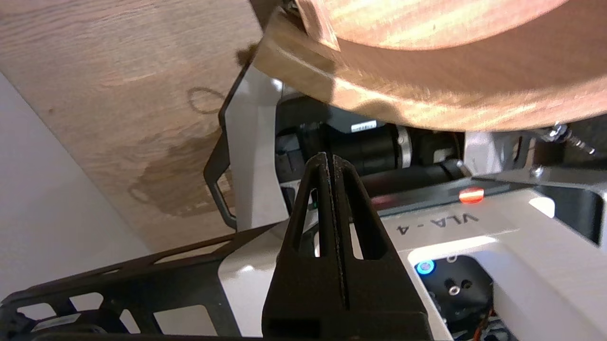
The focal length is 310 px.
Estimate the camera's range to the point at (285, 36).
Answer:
0.144m
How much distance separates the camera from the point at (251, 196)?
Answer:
0.562m
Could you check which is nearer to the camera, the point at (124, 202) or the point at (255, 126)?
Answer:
The point at (255, 126)
